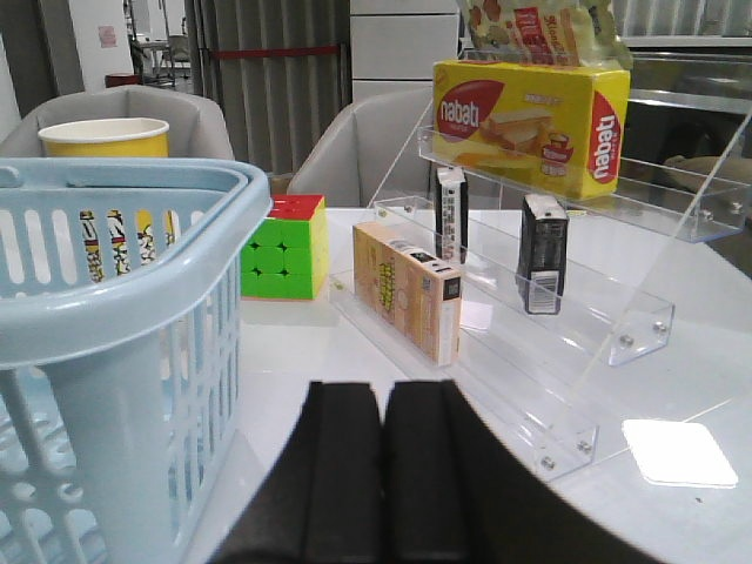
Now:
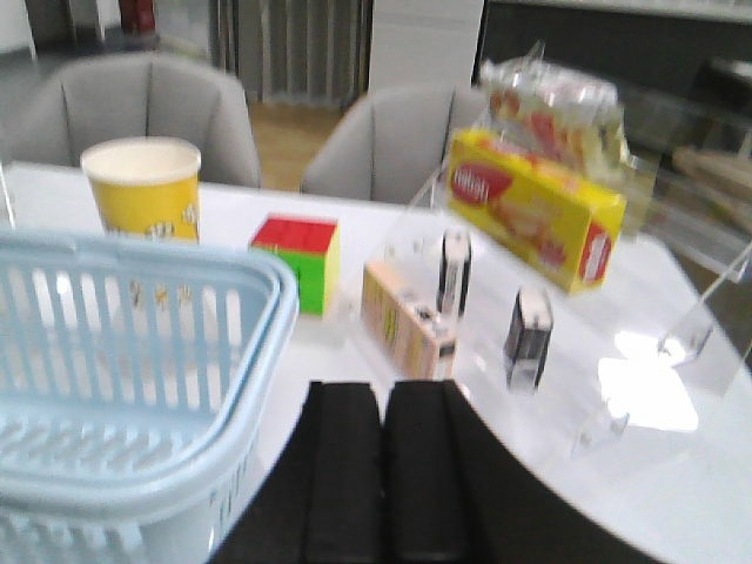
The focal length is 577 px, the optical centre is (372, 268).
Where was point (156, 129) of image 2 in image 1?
hidden
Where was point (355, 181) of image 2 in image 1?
[343, 193]
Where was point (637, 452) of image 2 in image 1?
[684, 385]
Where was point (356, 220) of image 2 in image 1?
[344, 216]
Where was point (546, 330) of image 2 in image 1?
[562, 225]
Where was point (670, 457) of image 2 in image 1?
[723, 387]
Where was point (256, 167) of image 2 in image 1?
hidden
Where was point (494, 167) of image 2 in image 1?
[481, 83]
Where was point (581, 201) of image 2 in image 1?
[581, 78]
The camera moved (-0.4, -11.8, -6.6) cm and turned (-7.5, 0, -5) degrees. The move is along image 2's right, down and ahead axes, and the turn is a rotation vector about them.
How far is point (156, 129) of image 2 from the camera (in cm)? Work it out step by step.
Same point in image 1: hidden, so can't triangulate
Estimated depth ≈ 115.2 cm
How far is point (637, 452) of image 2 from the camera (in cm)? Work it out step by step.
Same point in image 1: (684, 385)
Lens distortion: small
Without the rotation = (684, 385) rotated by (7.5, 0, 5) degrees = (670, 334)
Shift in y = 334 − 452 = -118 px
Pixels from centre = 334 − 268 = 66 px
Depth = (focal length × move down − pixels from centre × move ahead) ÷ shift = (577 × (-11.8) − 66 × (-6.6)) ÷ (-118) = (-6808.6 − (-435.6)) ÷ (-118) = -6373 ÷ (-118) = 54.0 cm
